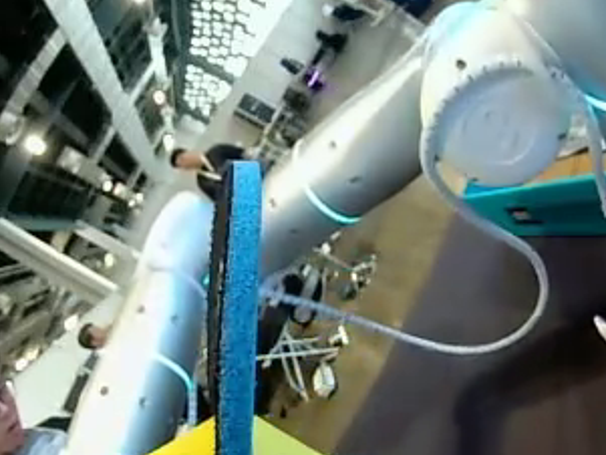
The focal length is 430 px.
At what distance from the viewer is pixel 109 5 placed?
19.118 feet

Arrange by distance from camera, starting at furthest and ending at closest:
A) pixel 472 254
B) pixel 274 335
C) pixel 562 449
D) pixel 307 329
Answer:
pixel 307 329 > pixel 274 335 > pixel 472 254 > pixel 562 449

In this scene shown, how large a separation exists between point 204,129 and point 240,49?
1.758 metres

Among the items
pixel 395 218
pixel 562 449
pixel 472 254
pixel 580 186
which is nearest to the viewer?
pixel 562 449

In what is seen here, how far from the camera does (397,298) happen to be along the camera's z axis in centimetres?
259.7

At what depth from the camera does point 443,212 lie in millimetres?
2632

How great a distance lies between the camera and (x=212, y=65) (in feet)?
25.222

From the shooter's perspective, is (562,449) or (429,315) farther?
(429,315)

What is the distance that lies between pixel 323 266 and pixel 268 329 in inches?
41.33

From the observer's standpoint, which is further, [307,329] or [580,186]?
[307,329]

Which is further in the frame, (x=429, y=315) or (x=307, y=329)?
(x=307, y=329)

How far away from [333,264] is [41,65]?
16.915ft

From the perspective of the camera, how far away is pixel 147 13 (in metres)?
6.794

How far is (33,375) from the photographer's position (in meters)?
4.276

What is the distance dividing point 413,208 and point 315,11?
5408 millimetres

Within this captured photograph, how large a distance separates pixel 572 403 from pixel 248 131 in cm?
718.8

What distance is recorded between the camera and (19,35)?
15.477ft

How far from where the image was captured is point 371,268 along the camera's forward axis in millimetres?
3152

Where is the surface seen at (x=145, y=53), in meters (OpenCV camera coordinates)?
(-2.900, -3.438, 7.316)

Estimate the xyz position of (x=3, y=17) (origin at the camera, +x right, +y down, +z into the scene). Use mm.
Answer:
(-3904, -3033, 4195)

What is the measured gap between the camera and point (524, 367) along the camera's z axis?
59.2 centimetres

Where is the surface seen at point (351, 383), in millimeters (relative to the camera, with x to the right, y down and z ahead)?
(317, 948, 2479)

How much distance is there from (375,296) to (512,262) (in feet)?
7.069
